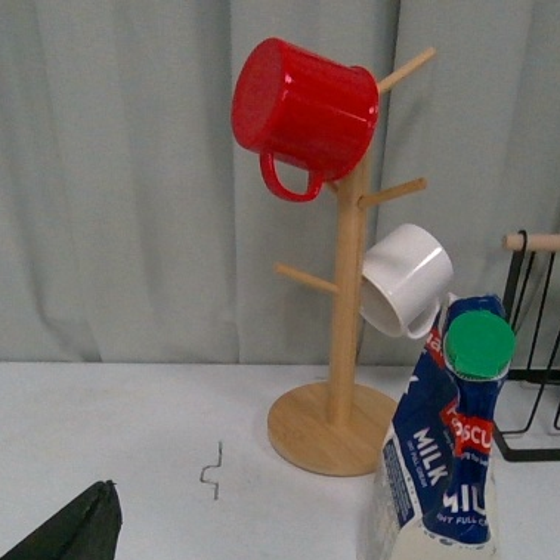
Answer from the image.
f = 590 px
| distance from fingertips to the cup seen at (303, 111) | 30 cm |
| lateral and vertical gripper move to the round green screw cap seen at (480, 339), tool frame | right 8 cm, down 5 cm |
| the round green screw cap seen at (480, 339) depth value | 27 cm |
